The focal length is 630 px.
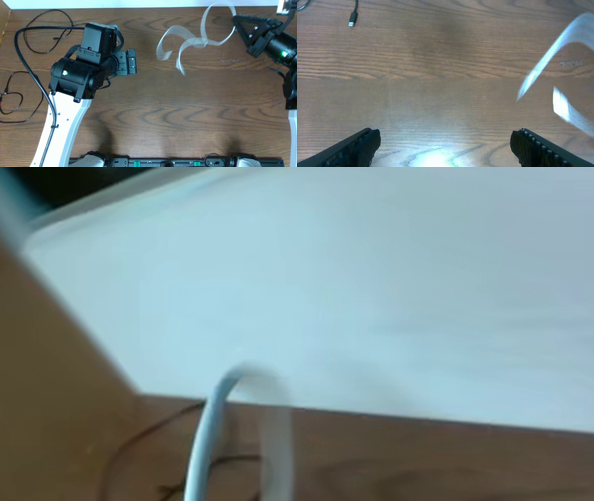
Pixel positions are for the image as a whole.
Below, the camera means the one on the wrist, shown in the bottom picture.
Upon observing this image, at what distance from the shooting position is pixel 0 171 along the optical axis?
1011 millimetres

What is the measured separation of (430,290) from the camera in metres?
0.637

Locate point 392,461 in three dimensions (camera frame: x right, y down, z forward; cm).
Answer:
(10.6, 14.7, 74.7)

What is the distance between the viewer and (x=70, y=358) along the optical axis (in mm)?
1083

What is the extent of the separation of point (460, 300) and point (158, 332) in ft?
1.671

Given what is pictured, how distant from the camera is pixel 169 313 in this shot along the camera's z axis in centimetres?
92.2

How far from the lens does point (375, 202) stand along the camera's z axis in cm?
59.9

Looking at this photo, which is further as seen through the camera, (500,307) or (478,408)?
(478,408)

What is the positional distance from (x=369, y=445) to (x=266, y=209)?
1.019 feet

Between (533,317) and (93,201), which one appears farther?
(93,201)

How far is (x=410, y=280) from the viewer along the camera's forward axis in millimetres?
642

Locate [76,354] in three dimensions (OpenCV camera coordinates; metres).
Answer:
(-0.397, 0.035, 1.090)

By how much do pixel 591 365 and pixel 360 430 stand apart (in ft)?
0.941

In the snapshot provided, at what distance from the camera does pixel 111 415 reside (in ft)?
3.746

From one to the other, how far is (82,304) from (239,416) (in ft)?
1.128

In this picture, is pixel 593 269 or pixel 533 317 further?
pixel 533 317

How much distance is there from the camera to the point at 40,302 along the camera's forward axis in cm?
104.2
